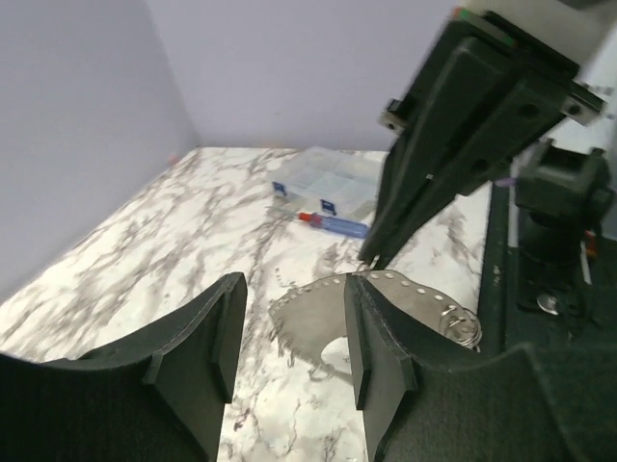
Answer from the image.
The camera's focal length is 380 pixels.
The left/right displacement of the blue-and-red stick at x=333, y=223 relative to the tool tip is 1.6 inches to the right.
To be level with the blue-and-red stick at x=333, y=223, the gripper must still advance 12.4 inches.
